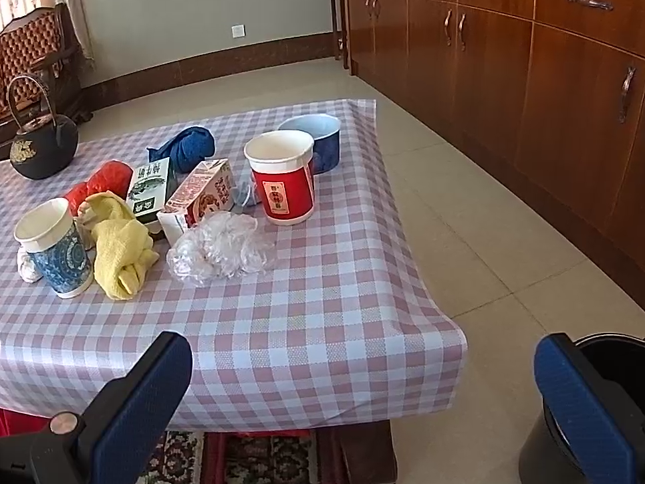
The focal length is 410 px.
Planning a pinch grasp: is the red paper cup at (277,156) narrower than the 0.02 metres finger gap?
No
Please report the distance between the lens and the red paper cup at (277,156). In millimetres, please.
405
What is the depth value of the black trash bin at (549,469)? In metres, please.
0.458
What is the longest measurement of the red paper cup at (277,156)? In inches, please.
3.8
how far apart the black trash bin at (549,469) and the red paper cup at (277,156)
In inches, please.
21.7
